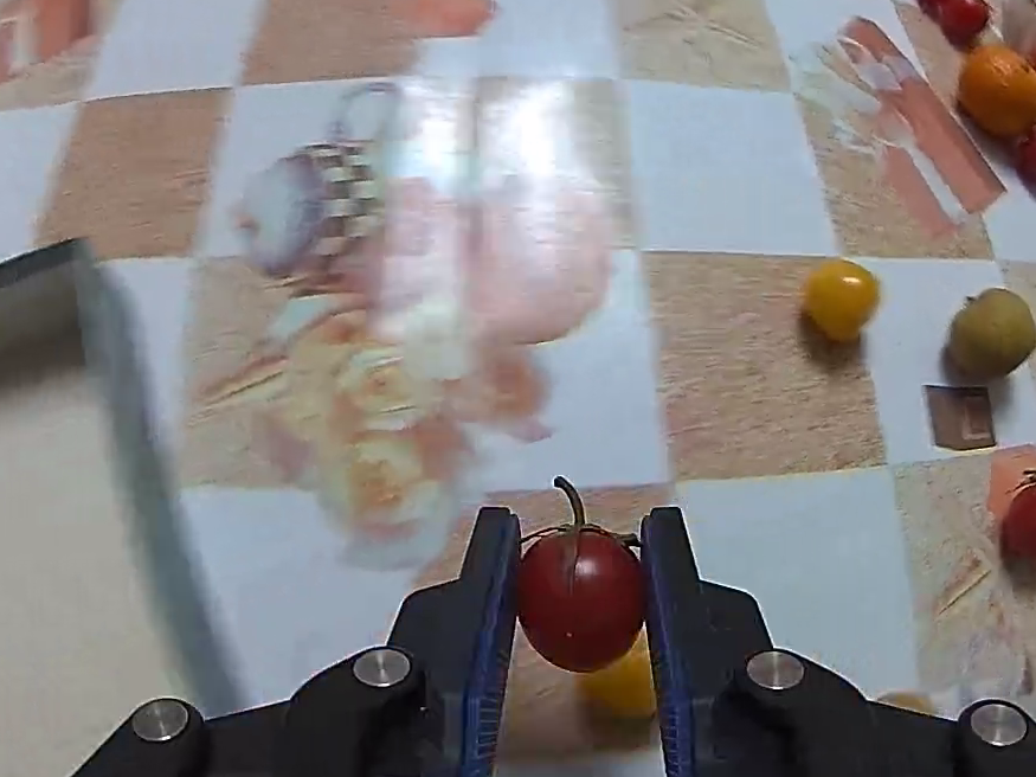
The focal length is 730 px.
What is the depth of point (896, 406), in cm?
19.5
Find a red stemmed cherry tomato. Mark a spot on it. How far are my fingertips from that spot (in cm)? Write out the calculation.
Where the fingertips would meet: pixel (580, 531), depth ≈ 13.1 cm
Red stemmed cherry tomato: pixel (580, 596), depth ≈ 10.7 cm
Ahead = object depth - fingertip depth = 10.7 - 13.1 = -2.4 cm
Right of the fingertips ≈ 0.0 cm
Down from the fingertips ≈ 0.4 cm
Distance = √(ahead² + right² + down²) = √((-2.4)² + 0.0² + 0.4²) = 2.4 cm
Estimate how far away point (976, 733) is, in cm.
6.3
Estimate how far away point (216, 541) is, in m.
0.157
